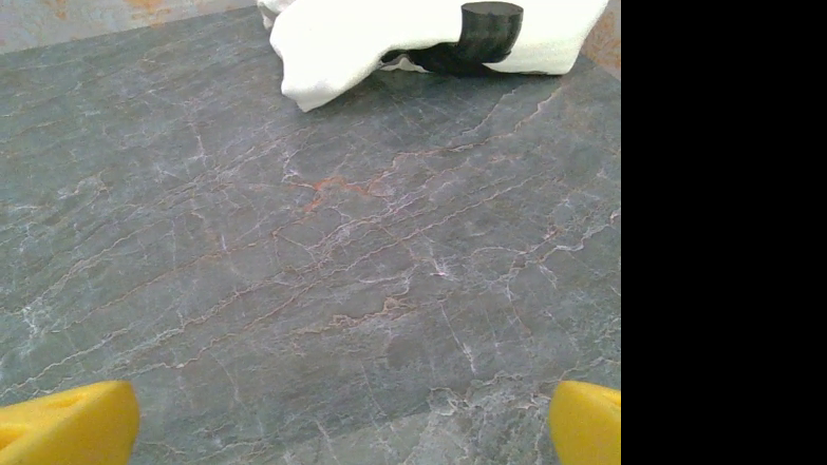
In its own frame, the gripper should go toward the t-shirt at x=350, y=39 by 0 centimeters right and 8 centimeters up.
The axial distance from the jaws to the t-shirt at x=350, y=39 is 19 centimeters.
